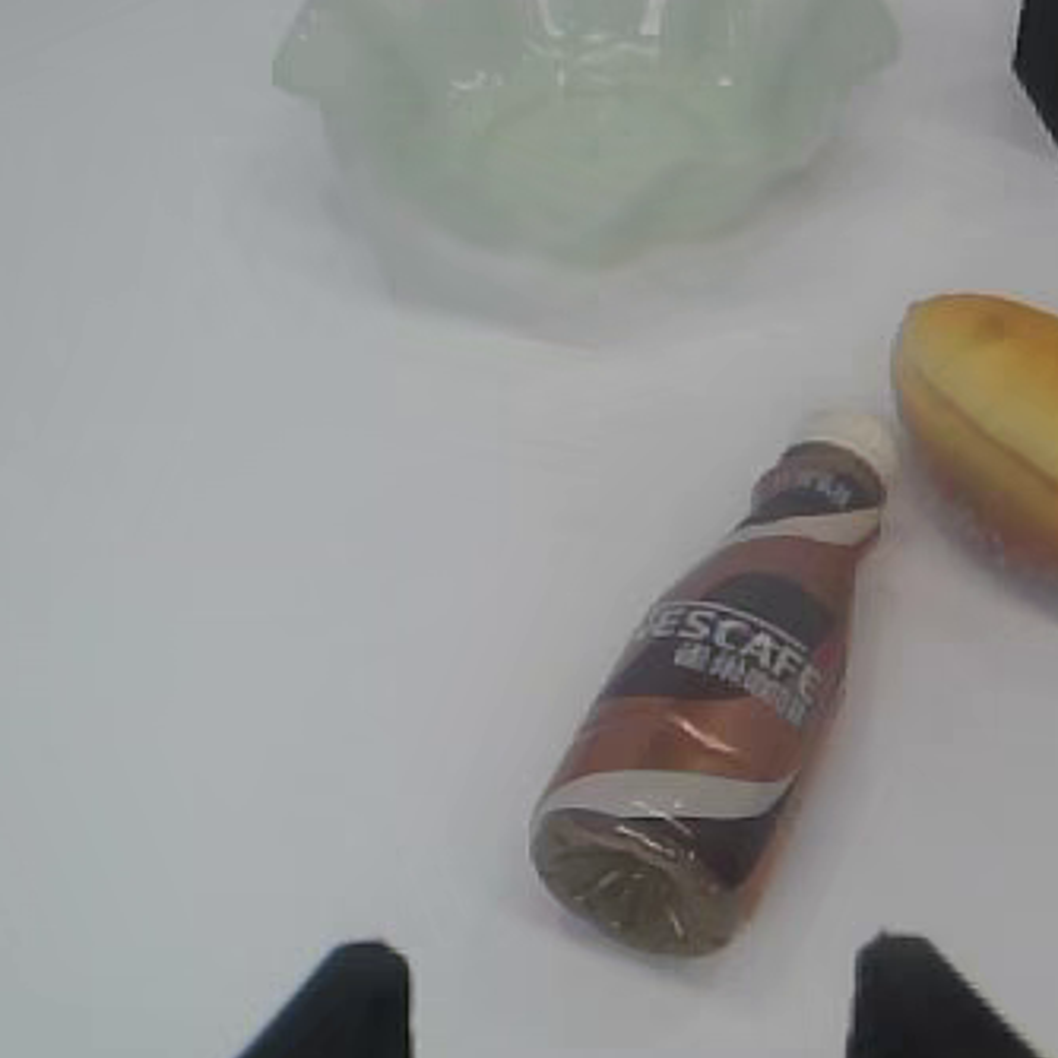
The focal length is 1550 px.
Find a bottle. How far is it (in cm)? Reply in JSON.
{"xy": [717, 714], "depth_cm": 36.7}
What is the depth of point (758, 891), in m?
0.365
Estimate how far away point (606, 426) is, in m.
0.509
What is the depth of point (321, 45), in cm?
57.1
